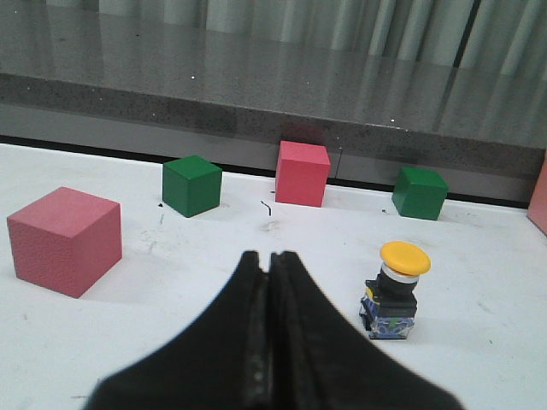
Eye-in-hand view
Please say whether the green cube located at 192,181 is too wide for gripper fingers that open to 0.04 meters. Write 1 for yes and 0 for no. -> 1
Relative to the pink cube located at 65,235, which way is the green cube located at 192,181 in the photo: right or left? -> Right.
